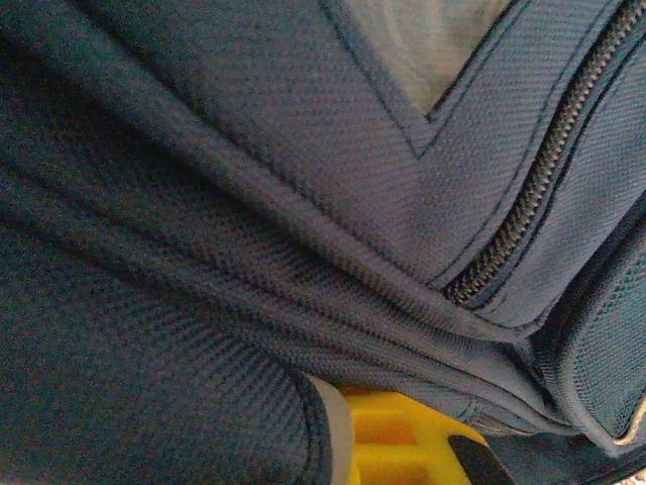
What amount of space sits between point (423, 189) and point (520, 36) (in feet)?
0.11

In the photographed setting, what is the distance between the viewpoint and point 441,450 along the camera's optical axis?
0.06 metres

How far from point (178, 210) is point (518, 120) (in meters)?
0.07

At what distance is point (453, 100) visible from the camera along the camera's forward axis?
0.07m

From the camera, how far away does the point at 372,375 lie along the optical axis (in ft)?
0.27

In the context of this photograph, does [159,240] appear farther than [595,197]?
No

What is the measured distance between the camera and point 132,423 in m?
0.04

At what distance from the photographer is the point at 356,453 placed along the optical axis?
59mm

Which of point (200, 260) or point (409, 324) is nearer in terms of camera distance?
point (200, 260)

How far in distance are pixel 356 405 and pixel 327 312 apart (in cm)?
1.8

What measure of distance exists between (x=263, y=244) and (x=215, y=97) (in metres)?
0.02

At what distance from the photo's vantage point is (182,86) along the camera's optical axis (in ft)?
0.17

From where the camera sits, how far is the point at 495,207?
0.08 metres

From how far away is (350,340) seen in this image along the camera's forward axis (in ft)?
0.26

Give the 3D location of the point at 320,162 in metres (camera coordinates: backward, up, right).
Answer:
(-0.063, 0.013, 0.001)

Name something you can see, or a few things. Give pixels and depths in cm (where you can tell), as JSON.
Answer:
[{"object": "backpack", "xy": [252, 202]}, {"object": "closed zipper", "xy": [545, 172], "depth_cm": 8.5}]

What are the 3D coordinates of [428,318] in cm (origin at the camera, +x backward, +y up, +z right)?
(-8.6, -1.6, 2.4)
